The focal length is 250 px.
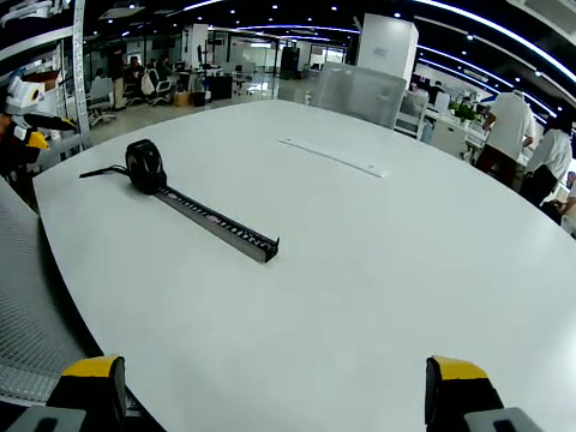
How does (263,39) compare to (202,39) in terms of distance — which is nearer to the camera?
(202,39)

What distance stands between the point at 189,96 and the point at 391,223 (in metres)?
4.813

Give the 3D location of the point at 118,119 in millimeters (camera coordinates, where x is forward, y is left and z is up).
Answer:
(3567, 2935, 1816)

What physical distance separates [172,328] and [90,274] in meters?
0.143

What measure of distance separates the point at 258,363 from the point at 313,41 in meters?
7.074

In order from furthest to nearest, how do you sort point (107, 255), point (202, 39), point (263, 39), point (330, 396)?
point (263, 39)
point (202, 39)
point (107, 255)
point (330, 396)

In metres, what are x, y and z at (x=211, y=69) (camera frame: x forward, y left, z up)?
(4.510, 1.492, 3.104)

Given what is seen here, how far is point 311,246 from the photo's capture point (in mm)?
339

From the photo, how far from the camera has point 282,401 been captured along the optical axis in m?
0.171

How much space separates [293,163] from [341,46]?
654.4 cm

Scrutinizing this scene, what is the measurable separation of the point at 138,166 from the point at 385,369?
1.481 ft

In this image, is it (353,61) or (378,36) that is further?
(353,61)

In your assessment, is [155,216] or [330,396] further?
[155,216]

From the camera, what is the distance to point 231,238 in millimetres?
318

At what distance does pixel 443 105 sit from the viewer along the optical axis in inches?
142.73

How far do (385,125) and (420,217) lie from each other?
2.671 ft

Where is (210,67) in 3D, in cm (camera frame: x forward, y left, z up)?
(451.4, 152.2, 314.4)

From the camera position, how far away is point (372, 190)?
1.673ft

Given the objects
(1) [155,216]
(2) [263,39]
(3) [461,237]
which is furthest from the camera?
(2) [263,39]

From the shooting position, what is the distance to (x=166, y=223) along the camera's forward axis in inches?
13.38

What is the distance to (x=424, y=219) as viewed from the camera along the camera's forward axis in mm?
450

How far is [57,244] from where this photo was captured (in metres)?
0.272

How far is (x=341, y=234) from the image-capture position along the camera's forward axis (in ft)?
1.210
